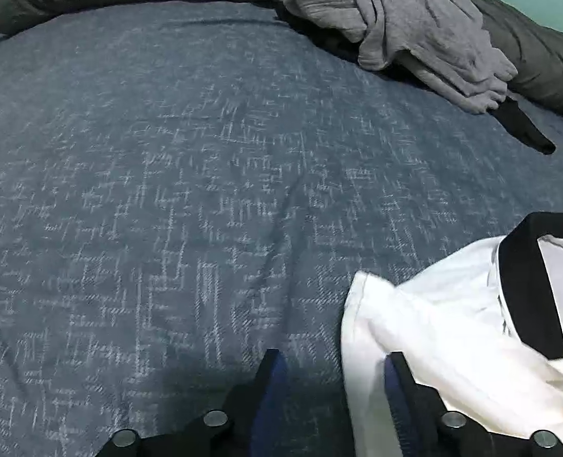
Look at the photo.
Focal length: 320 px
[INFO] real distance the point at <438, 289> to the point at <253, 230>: 0.11 metres
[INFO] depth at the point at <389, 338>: 0.13 metres
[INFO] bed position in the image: <126, 180>
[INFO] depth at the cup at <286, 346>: Not in the image
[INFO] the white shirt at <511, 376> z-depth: 0.12 metres
